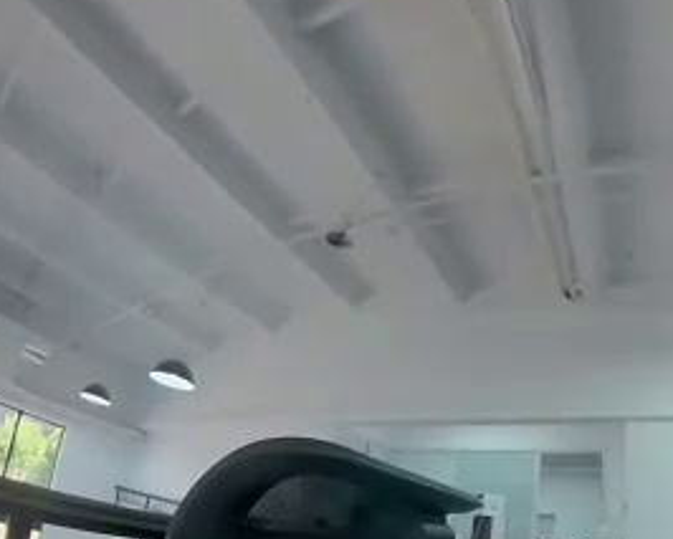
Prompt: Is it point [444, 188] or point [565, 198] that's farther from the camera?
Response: point [444, 188]

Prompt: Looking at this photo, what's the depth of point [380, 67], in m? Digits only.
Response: 2.76

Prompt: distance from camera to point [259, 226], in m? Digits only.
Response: 4.45

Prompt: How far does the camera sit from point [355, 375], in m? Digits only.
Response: 4.67

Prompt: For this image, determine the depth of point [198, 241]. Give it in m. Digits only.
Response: 5.15

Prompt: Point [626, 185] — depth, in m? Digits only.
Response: 2.37

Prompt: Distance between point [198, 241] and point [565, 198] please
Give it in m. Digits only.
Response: 4.16

